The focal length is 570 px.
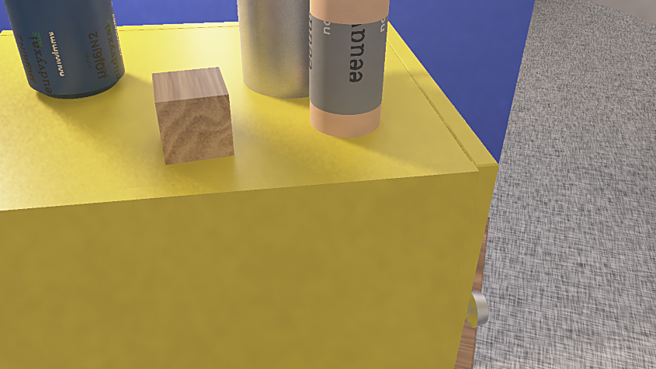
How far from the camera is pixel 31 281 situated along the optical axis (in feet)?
0.98

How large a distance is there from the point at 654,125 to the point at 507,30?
70.34 inches

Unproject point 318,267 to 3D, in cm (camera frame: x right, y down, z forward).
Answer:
(-0.5, 4.8, 32.8)

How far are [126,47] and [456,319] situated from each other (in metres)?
0.32

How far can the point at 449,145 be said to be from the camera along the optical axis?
0.33 metres

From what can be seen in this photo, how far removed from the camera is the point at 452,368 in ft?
1.36

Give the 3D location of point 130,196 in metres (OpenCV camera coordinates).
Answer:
(-0.098, 0.006, 0.283)

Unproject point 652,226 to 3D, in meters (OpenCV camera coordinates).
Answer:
(1.005, 0.130, 1.761)

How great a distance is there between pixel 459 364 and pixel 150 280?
1.190 feet

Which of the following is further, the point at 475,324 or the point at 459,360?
the point at 459,360

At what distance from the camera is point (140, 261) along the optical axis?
11.95 inches

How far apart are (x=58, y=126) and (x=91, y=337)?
126 mm

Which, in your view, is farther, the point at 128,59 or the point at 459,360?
the point at 459,360

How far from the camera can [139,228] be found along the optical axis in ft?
0.95

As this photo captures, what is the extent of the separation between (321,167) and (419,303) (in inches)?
4.58

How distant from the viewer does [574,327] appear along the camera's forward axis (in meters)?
1.42

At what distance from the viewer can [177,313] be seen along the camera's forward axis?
0.33 metres

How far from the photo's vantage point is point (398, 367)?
1.291 ft

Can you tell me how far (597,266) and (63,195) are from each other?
5.287 ft

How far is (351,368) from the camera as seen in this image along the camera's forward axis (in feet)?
1.26
